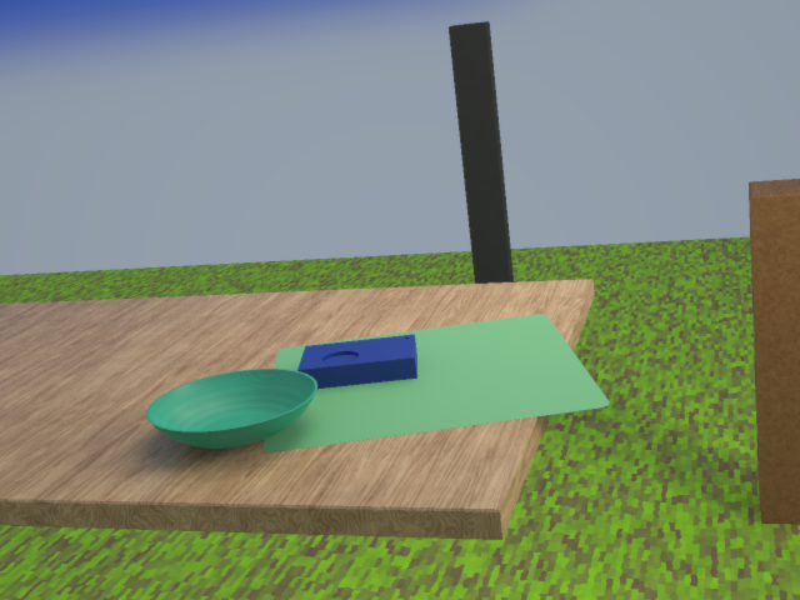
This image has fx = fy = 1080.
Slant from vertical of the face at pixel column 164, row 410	38 degrees
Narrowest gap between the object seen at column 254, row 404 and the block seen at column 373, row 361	36 mm
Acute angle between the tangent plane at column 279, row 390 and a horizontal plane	43 degrees
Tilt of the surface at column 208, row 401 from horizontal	40 degrees
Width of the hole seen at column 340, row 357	46 mm
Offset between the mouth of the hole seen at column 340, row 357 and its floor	5 mm
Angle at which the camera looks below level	15 degrees
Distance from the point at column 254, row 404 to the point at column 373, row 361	148 mm
